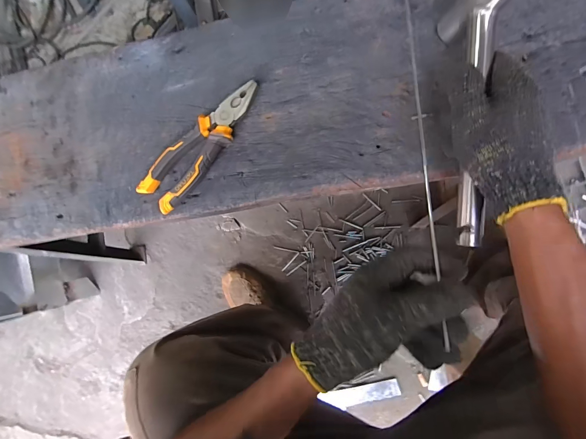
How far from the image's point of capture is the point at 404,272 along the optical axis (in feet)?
0.87

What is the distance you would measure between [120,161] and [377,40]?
36.1 centimetres

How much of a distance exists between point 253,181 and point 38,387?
1.03 m

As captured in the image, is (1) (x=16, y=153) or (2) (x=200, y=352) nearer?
(2) (x=200, y=352)

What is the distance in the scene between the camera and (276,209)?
77.6 centimetres

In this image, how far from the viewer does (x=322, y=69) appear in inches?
14.45

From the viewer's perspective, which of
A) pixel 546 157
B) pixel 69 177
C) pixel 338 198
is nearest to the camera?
pixel 546 157

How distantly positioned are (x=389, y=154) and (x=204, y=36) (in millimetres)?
282

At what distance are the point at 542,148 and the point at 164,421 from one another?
16.52 inches

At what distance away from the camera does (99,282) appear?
842mm

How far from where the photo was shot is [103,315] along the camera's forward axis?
83.6cm

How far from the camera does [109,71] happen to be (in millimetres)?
405

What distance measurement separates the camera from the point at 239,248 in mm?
793

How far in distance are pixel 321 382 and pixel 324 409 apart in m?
0.13

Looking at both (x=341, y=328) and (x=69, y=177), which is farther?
(x=69, y=177)

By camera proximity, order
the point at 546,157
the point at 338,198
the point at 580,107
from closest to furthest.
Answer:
the point at 546,157 → the point at 580,107 → the point at 338,198

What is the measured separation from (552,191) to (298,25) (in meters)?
0.33

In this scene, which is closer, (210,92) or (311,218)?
(210,92)

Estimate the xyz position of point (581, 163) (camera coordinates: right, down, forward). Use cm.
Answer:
(64.4, -12.5, 66.6)

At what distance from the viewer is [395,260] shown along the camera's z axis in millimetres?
268

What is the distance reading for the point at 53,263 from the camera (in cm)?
75.3

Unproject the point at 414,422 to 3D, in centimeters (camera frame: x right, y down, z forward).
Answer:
(13.2, 22.2, 32.5)

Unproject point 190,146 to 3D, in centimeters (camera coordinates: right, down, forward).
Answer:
(-13.0, -9.3, 37.7)
